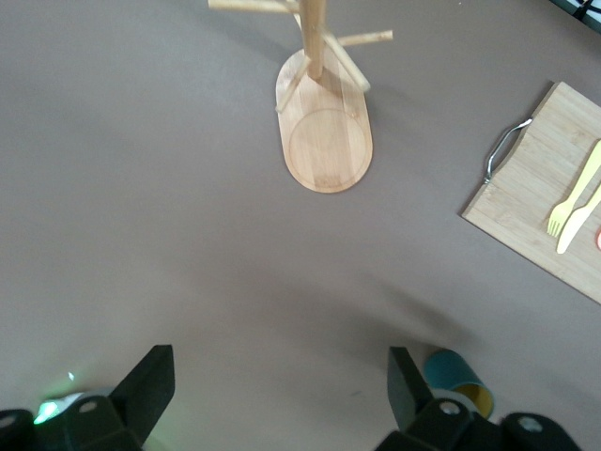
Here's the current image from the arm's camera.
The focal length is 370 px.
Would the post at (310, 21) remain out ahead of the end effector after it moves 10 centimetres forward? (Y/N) Y
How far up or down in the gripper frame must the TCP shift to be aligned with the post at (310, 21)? Up 23.2 centimetres
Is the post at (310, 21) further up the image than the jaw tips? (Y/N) Y
